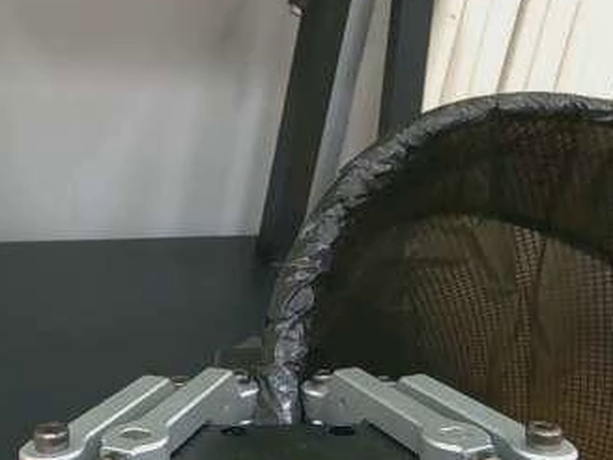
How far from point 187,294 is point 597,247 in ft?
1.93

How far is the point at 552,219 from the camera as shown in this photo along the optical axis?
280 mm

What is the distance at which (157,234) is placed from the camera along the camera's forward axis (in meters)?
0.97

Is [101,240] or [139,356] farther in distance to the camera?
[101,240]

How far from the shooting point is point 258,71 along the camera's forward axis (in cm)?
94.9

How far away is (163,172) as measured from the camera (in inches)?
36.97

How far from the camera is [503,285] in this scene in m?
0.28

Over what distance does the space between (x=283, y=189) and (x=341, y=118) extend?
0.13 metres

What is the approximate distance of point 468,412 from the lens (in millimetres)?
166

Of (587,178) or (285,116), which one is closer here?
(587,178)

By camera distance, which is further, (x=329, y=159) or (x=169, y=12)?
(x=329, y=159)

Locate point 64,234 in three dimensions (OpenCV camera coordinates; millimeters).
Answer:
(-306, 6, 906)

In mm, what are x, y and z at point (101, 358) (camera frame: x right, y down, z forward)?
(-189, 118, 668)

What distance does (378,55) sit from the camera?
91.9 cm

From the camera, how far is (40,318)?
702mm

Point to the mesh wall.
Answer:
(531, 275)

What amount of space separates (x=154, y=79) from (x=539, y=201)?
2.258ft

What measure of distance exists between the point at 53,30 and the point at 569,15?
0.64 meters
